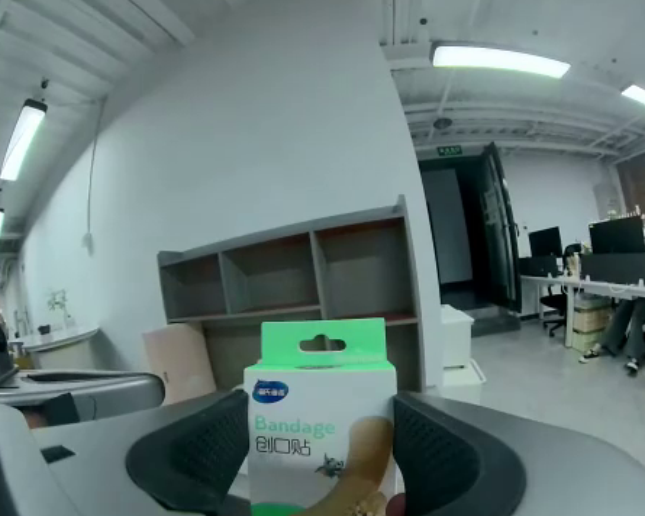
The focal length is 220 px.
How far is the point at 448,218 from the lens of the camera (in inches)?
125.80

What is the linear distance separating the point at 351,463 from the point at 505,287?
3545 millimetres

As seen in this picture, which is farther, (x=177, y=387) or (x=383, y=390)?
(x=177, y=387)

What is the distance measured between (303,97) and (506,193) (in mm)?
2973

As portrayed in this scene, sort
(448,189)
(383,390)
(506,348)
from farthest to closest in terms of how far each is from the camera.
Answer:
(448,189) → (506,348) → (383,390)

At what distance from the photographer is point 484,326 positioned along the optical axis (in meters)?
2.629

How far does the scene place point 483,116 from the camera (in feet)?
6.511

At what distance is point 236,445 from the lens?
0.069 m

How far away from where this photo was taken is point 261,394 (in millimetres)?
86

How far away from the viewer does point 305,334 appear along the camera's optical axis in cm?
10.2

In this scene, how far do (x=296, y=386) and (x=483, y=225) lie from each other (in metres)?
3.875

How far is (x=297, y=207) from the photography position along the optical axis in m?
0.736

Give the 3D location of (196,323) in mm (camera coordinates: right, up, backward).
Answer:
(-506, -254, -781)

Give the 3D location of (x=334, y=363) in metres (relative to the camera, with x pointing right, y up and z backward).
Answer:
(0.005, -0.050, -0.096)

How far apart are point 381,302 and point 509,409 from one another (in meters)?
1.515

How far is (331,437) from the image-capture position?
7.7 cm

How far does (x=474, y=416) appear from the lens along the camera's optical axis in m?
0.050

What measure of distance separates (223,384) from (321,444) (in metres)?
0.951

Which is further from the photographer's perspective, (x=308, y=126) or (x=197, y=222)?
(x=197, y=222)

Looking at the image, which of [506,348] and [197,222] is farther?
[506,348]

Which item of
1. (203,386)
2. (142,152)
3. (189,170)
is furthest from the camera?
(142,152)

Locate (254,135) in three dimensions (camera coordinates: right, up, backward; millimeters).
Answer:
(-259, 473, -779)

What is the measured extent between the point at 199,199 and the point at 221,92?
510 mm
